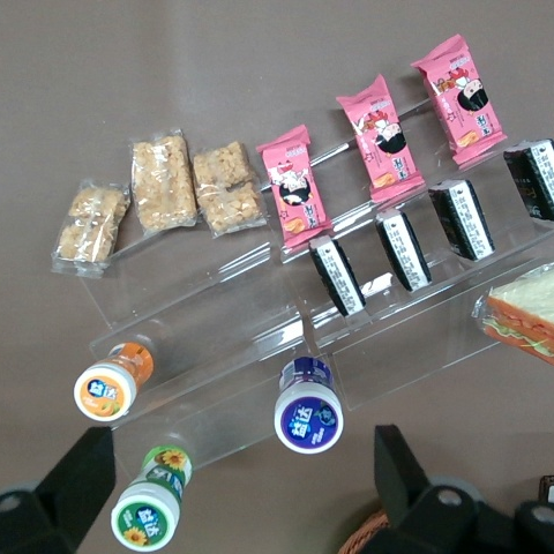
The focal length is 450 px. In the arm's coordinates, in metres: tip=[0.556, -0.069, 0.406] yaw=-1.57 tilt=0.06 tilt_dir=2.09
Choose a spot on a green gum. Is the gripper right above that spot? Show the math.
Green gum: pixel (148, 508)
Spot straight below the gripper: (288, 267)
Offset right in the image ≈ -0.113 m
Offset up in the image ≈ -0.171 m
Image right, in the arm's axes = (cos(yaw), sin(yaw)) = (cos(-1.57), sin(-1.57)) = (0.001, -1.000)
Image up, in the arm's axes = (-sin(yaw), cos(yaw)) = (1.000, 0.001)
Move = offset right × image right + offset up × image up = -0.113 × (0.001, -1.000) + (-0.171) × (1.000, 0.001) = (-0.171, 0.113) m
Goal = tip + move = (0.556, -0.069) + (-0.171, 0.113) = (0.385, 0.044) m
Length of the move = √((-0.171)² + 0.113²) = 0.205 m
Lined up (within 0.02 m)? 0.205 ≥ 0.02, so no
